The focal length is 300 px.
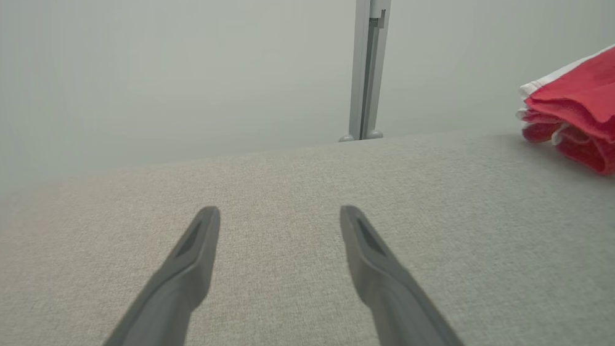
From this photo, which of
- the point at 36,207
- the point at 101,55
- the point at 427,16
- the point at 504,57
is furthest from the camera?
the point at 504,57

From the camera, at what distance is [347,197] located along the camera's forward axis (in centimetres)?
28.0

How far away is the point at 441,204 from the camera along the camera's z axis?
266 millimetres

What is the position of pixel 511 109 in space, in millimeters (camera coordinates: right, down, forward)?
(526, -163, 815)

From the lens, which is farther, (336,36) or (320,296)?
(336,36)

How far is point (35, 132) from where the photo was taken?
565mm

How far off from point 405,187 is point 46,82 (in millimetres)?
663

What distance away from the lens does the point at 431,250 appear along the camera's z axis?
0.716ft

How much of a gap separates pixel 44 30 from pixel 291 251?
62.0 cm

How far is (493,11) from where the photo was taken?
2.260 ft

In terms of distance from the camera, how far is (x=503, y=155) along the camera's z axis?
1.160 ft

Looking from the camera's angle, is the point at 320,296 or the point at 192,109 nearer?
the point at 320,296

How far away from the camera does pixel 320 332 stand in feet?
0.547

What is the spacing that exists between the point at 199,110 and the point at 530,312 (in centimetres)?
61.5

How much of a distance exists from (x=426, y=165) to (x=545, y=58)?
2.254ft

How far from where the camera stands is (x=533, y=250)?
0.713ft

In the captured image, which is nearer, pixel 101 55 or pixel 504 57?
pixel 101 55

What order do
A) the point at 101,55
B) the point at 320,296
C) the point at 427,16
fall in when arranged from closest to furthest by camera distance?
the point at 320,296 → the point at 101,55 → the point at 427,16

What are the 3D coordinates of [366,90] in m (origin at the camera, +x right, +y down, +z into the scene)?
(0.134, -0.185, 0.708)

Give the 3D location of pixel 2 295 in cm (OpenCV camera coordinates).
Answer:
(-22.2, 8.9, 19.0)

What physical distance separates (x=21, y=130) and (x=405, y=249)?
0.745m

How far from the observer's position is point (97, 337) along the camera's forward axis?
0.163 m

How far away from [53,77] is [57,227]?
0.436 m
